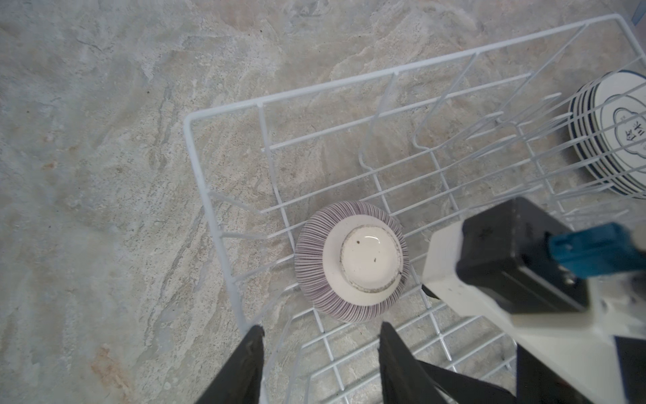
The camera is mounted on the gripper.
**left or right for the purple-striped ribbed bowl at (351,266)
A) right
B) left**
A

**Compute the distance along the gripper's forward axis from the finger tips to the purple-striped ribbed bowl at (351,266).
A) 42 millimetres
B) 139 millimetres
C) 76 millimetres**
C

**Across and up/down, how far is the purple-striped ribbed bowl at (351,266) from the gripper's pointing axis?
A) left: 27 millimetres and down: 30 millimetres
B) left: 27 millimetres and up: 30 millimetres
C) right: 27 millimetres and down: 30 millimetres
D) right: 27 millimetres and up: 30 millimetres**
C

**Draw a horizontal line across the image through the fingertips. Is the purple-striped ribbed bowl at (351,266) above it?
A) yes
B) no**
A

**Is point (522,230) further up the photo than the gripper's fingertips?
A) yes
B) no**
A

